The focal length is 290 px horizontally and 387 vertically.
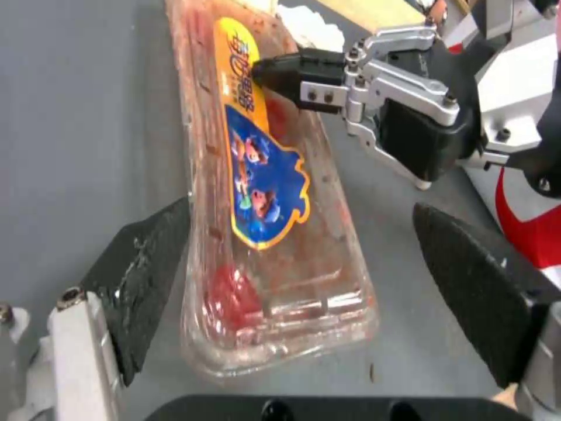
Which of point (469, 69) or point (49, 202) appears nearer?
point (49, 202)

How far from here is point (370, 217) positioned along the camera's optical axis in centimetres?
23.4

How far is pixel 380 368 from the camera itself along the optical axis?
173 mm

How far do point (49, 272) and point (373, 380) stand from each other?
166 mm

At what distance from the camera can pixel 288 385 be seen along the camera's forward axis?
139 mm

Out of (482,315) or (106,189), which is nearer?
(482,315)

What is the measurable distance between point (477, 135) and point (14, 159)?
221mm

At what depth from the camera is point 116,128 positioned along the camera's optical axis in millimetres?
153

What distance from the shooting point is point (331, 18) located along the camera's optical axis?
1.261ft

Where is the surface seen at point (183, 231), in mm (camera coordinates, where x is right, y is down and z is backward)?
(-41, 7, -119)

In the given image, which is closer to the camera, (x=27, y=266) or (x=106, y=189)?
(x=27, y=266)

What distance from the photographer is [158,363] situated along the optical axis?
117mm

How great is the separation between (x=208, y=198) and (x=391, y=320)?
140mm

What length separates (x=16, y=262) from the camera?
10.7 centimetres

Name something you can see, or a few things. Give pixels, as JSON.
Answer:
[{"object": "clamshell tray", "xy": [263, 234]}]

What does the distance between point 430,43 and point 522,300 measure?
13.3cm

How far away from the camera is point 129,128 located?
0.514 ft

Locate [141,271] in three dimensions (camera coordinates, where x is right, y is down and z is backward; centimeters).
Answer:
(-4.3, 1.4, -8.6)
